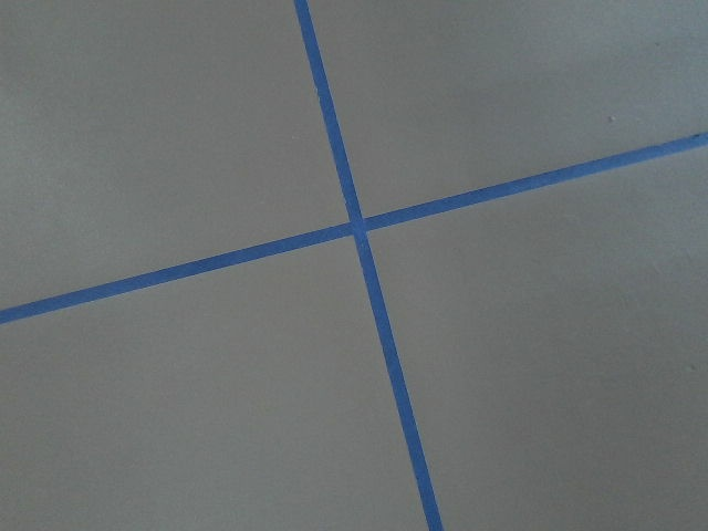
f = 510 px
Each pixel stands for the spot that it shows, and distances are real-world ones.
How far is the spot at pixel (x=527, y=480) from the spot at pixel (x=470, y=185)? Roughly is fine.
It comes to 9 in.
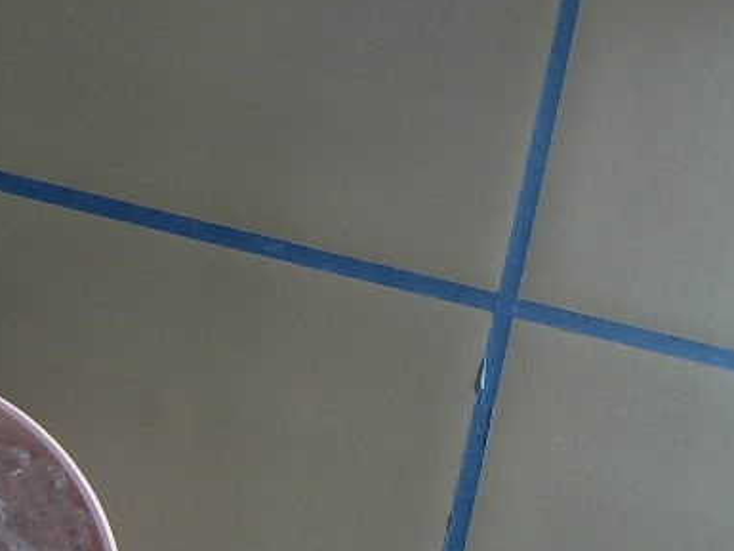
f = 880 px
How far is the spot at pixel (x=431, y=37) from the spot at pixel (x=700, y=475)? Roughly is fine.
It comes to 11 in.
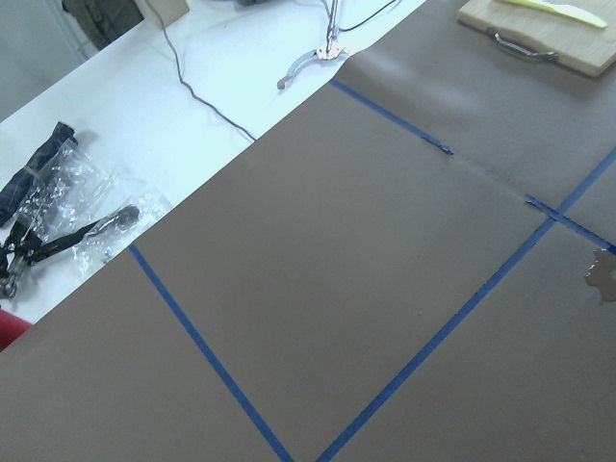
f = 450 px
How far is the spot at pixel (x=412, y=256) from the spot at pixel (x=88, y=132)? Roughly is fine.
It comes to 31 in.
